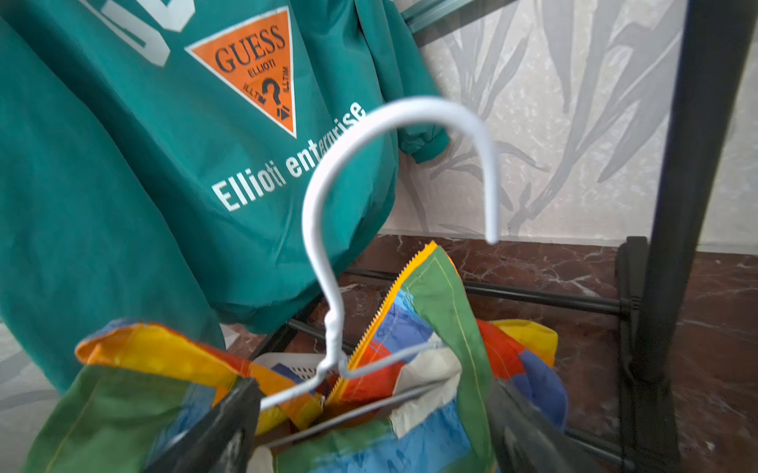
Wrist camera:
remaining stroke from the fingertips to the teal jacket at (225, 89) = 20.6cm
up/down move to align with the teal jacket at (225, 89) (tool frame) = up: 9.2cm
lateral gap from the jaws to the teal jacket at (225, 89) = left: 13.3cm
